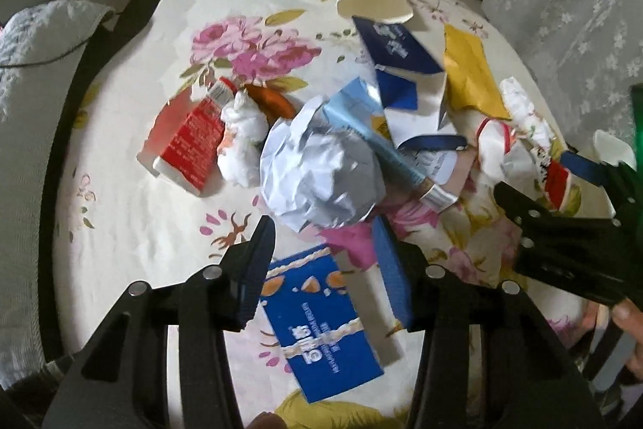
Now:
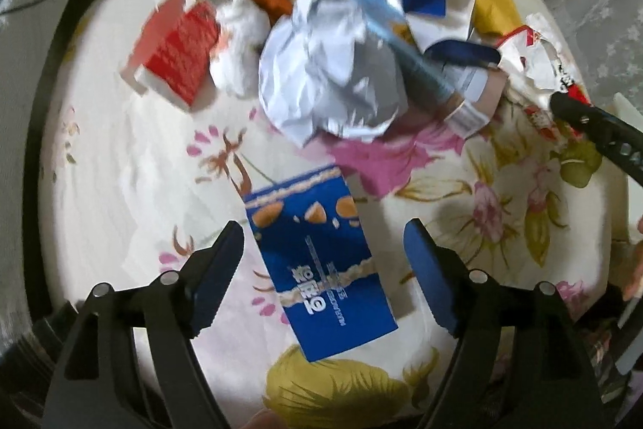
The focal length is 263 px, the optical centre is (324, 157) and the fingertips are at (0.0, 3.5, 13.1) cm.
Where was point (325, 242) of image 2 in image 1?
[319, 307]
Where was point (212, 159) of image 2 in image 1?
[222, 238]
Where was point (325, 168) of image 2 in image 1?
[318, 248]
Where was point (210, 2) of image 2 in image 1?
[215, 100]
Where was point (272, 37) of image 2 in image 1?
[270, 137]
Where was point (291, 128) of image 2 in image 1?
[289, 217]
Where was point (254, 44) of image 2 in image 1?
[255, 143]
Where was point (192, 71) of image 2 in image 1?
[202, 162]
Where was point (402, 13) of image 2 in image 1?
[380, 105]
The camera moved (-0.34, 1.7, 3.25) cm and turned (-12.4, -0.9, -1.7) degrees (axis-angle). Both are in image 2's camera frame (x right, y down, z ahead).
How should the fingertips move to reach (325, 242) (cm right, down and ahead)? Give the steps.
Same point in image 1: (319, 307)
Lens distortion: too large to triangulate
Estimated depth ≈ 12.7 cm
Right of the camera ≈ 0.1 cm
Down from the camera ≈ 4.3 cm
From the fingertips = (right, down, depth) − fingertips = (0.1, 4.3, 12.7) − (0.0, 3.5, 13.1) = (0.1, 0.8, -0.4) cm
If I closed now, would that point be between the fingertips? yes
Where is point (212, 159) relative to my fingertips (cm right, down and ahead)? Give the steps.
Same point in image 1: (222, 238)
Lens distortion: too large to triangulate
Estimated depth ≈ 15.4 cm
Right of the camera ≈ -7.0 cm
Down from the camera ≈ 0.1 cm
From the fingertips = (right, down, depth) − fingertips = (-7.0, 0.1, 15.4) − (0.0, 3.5, 13.1) = (-7.0, -3.4, 2.3) cm
If I closed now, would that point be between the fingertips? no
